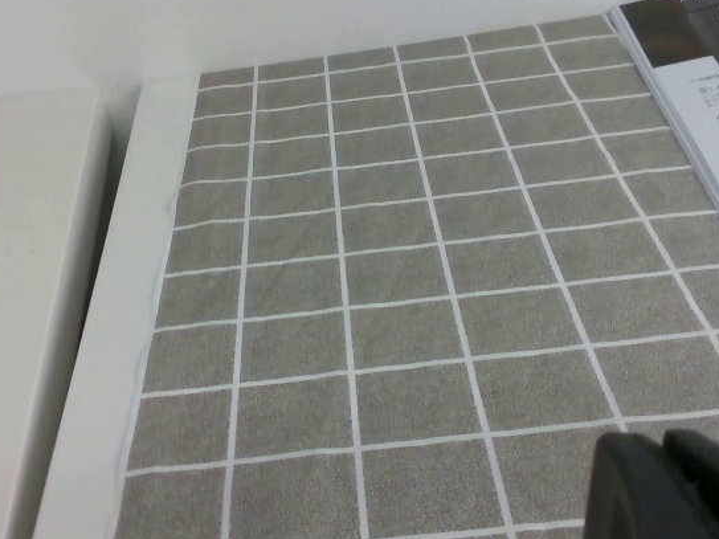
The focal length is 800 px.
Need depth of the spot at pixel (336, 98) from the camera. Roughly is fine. 51 cm
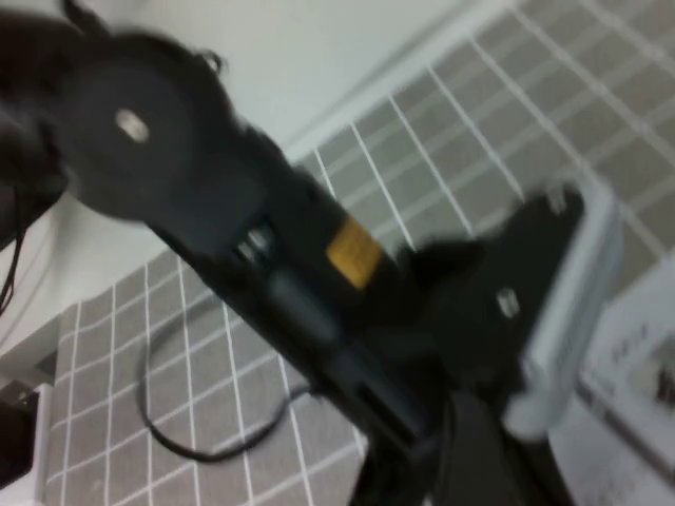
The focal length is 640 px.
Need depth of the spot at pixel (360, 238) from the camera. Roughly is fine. 21 cm
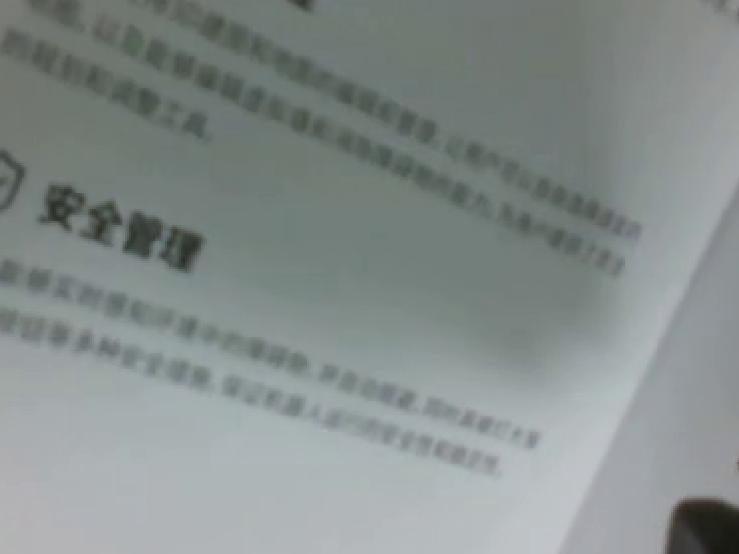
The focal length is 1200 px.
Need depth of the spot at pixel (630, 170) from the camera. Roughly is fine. 15 cm
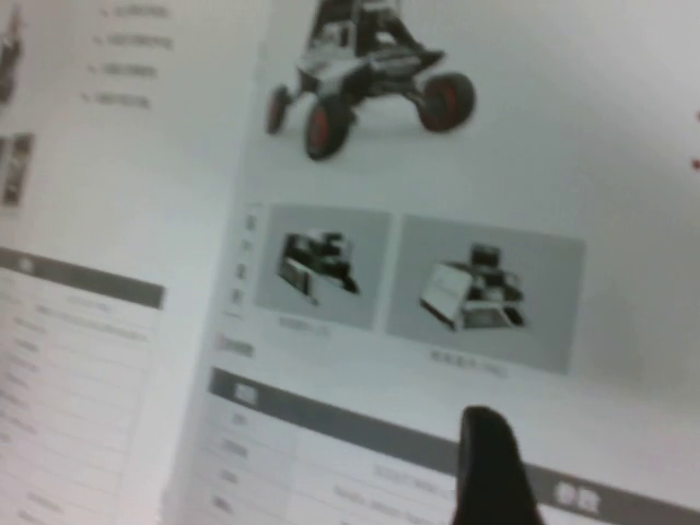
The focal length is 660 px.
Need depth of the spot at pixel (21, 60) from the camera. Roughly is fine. 26 cm
